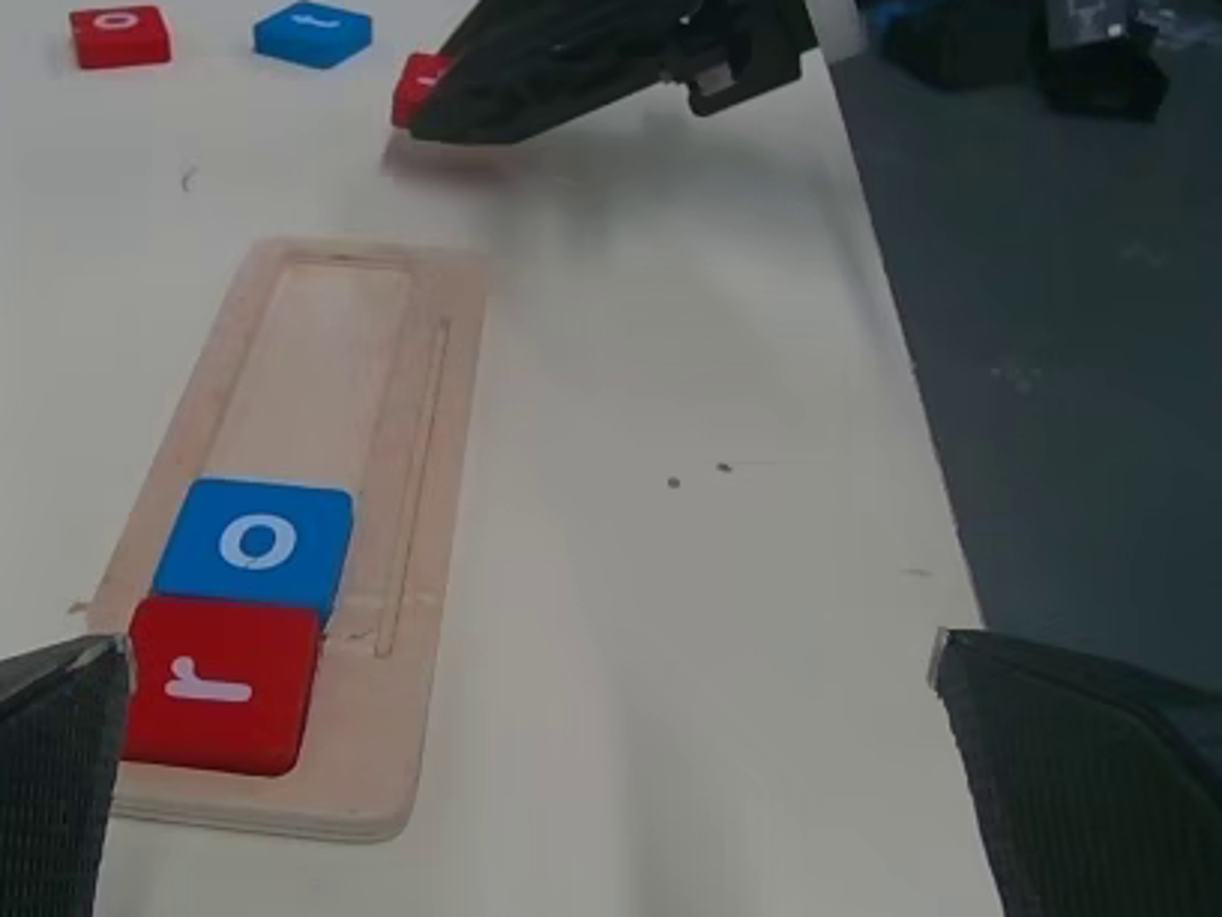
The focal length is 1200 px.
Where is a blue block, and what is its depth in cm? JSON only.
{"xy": [265, 543], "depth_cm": 23.5}
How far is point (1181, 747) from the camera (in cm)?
7.3
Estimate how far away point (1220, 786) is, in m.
0.07
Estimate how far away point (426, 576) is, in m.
0.24
